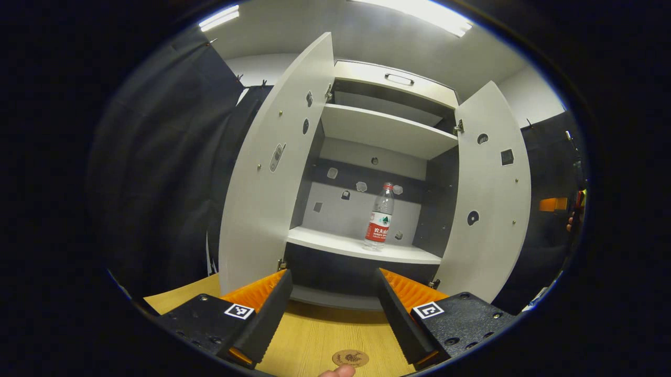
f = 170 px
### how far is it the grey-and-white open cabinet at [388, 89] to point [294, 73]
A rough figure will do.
17 inches

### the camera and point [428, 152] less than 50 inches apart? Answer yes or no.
Yes

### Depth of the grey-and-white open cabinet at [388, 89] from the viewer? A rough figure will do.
19 inches

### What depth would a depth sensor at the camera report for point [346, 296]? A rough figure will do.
17 inches

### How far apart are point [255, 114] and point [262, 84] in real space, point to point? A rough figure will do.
15 inches

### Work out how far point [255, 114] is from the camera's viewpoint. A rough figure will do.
36 inches

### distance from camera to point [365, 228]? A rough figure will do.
26 inches

